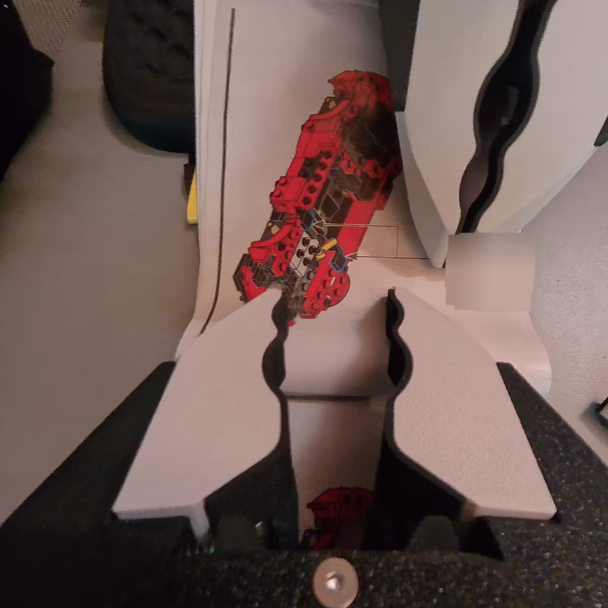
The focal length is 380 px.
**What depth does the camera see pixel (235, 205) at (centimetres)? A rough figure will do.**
It's roughly 16 centimetres from the lens.

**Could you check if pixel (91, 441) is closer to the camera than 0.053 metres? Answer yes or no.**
no

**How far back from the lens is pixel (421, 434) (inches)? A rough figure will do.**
3 inches or so.

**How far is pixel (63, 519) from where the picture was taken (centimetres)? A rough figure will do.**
That's 6 centimetres.

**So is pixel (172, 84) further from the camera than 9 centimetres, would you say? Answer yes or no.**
yes

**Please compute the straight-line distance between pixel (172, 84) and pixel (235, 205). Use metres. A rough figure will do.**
Somewhere around 0.07 metres.

